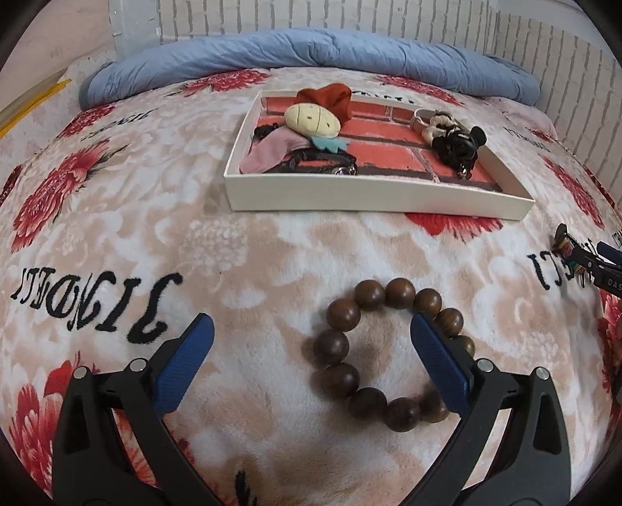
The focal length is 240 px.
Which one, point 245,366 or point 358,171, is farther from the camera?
point 358,171

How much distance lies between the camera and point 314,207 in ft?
0.606

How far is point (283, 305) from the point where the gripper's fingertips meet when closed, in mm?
19

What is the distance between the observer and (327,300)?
0.145m

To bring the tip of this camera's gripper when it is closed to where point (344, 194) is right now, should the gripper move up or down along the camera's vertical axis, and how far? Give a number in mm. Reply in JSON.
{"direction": "up", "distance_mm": 74}

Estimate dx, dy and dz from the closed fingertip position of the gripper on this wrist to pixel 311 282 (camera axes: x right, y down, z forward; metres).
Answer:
(0.001, -0.013, 0.021)

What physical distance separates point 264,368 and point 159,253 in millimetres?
115

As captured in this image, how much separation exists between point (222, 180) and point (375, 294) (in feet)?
0.546

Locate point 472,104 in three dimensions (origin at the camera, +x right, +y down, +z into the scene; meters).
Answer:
(0.552, -0.486, 0.570)

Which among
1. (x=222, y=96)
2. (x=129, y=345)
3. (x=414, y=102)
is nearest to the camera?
(x=129, y=345)

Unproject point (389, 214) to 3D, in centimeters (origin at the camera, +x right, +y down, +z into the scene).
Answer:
(6.6, -2.8, 19.4)

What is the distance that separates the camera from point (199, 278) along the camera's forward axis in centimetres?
14.7

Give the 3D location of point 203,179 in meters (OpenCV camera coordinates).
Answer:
(-0.103, -0.065, 0.208)

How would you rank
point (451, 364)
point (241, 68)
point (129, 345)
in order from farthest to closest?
point (241, 68), point (129, 345), point (451, 364)

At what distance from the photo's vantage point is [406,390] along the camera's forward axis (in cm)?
10.9

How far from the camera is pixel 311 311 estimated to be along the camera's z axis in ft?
0.456

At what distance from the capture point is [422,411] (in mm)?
93

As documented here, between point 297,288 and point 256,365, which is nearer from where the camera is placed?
point 256,365

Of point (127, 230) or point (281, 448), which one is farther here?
point (127, 230)

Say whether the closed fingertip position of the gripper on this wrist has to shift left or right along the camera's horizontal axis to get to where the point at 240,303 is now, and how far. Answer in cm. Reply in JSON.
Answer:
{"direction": "left", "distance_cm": 4.2}

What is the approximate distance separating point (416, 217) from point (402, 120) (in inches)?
9.61

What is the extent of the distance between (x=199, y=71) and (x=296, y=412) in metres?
0.871

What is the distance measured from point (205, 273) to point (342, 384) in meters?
0.110

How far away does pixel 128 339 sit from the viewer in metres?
0.112

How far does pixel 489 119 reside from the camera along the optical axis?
48.1cm

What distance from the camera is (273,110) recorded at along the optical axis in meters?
0.320

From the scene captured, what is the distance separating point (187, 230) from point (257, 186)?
6.7 cm
